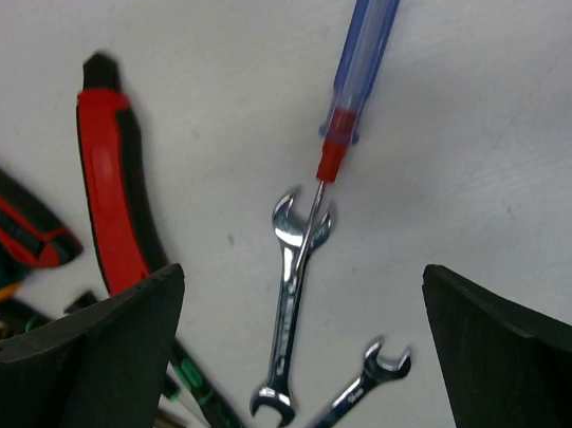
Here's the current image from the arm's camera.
Operator: How far ahead of the fingertips, along the approach axis, is the silver wrench at pixel (274, 395)? No need to be exact.
Robot: It's 13 millimetres.
Operator: What distance lies between the thin screwdriver at pixel (377, 2) and the tips of the gripper? No need to be exact.
Robot: About 130 millimetres.
